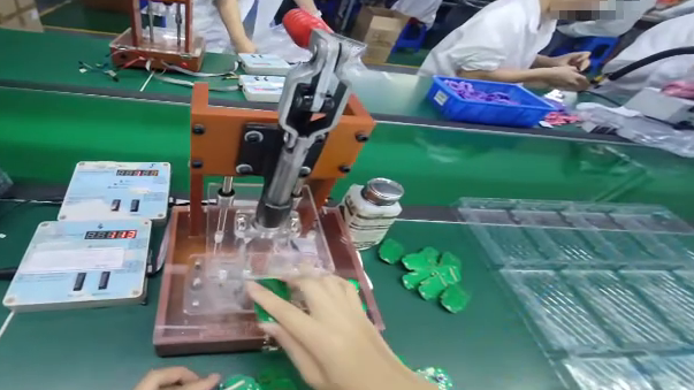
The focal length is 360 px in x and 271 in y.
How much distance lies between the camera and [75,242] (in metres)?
0.341

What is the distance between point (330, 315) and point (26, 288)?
0.938 ft

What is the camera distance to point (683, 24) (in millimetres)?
1442

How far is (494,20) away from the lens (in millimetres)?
1113

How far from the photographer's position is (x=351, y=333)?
26.1cm

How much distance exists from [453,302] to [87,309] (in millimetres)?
395

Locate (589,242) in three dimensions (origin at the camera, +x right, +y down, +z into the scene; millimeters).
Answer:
(350, 87, 634)

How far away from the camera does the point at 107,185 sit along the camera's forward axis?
0.404m

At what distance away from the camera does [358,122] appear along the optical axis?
250 mm

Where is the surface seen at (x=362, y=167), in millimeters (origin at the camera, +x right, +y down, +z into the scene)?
(64, -185, 1811)

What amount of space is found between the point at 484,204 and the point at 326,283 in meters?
0.402

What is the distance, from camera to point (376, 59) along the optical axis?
3408 mm

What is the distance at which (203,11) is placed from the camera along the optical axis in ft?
3.354

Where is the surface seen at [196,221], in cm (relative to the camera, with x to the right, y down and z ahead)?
(-13.2, 3.1, 30.0)

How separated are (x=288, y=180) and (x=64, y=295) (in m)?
0.275

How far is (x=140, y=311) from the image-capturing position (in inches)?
13.39

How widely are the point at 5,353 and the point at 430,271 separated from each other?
0.445 meters
